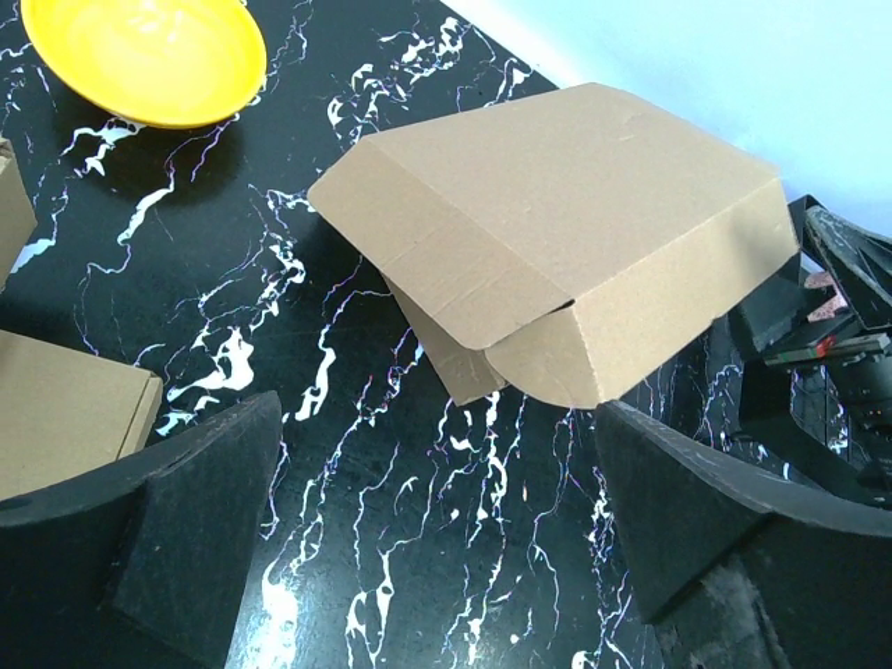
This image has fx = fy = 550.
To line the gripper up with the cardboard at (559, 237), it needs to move 2.5 inches right.
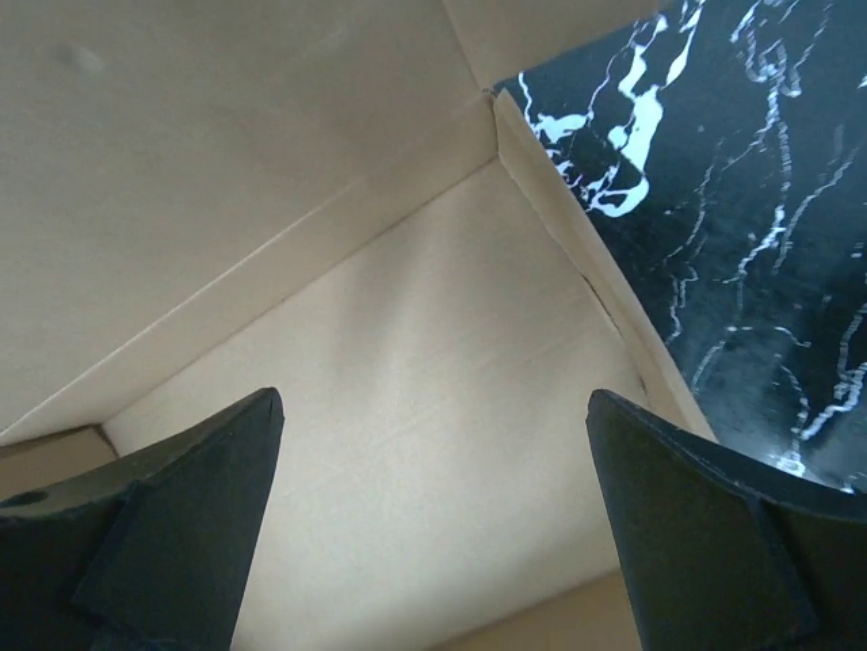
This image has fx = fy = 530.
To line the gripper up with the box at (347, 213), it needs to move 1.3 inches left.
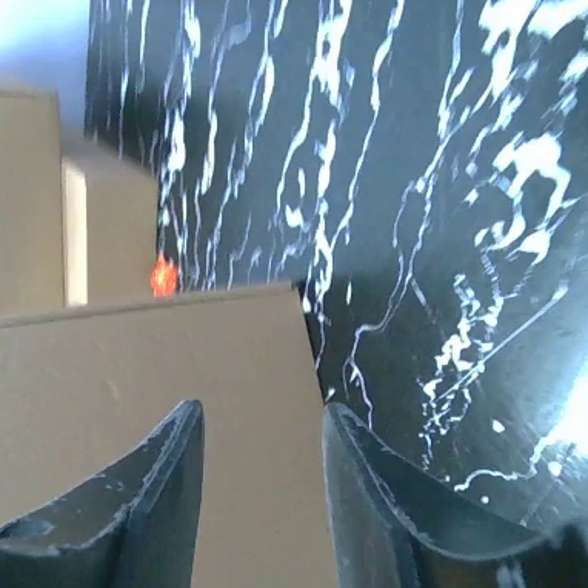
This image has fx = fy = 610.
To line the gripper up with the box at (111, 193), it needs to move 4.8 inches left.
